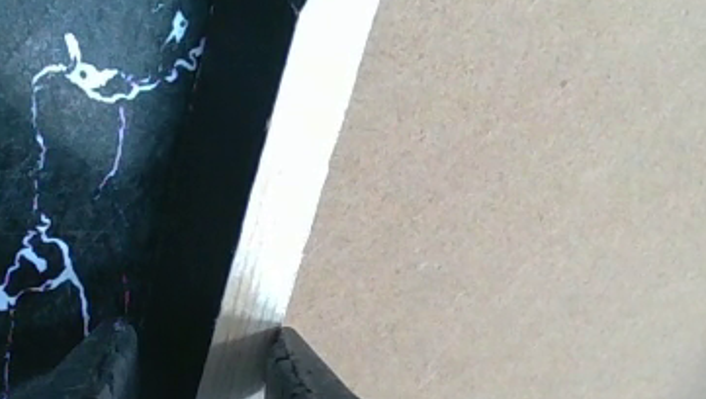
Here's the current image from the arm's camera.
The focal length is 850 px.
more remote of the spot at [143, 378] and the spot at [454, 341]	The spot at [454, 341]
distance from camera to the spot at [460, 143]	17.1 centimeters
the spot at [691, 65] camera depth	21.4 centimeters
